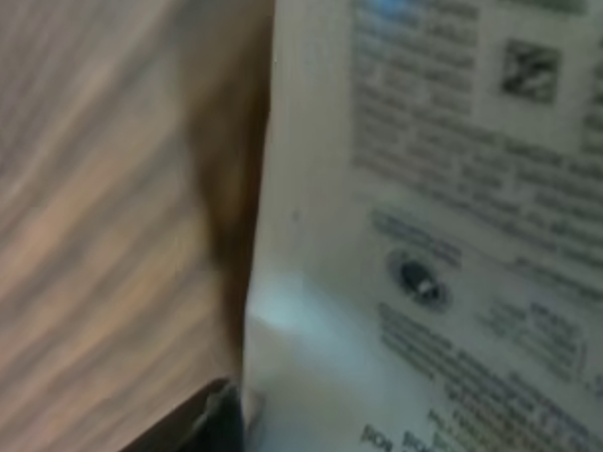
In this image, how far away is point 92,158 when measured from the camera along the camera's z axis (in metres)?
0.111

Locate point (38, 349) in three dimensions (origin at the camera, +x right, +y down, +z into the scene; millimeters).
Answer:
(-48, 23, 134)

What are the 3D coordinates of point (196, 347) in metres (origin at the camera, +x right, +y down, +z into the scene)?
(-0.019, 0.022, 0.128)

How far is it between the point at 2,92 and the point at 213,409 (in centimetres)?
6.0

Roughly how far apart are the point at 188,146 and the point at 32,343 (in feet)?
0.177

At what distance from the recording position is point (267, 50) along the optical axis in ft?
0.318

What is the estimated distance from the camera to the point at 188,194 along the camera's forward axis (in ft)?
0.366

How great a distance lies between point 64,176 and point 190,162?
0.021 meters

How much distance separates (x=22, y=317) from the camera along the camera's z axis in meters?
0.131

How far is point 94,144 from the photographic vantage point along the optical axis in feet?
0.361

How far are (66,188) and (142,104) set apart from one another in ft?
0.070

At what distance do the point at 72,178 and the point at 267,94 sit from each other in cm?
3.6

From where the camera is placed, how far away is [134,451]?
0.078m

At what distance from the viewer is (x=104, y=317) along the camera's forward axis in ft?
0.419

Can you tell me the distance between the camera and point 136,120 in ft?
0.349

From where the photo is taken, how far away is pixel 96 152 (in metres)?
0.110

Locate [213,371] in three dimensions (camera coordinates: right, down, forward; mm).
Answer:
(-16, 27, 130)
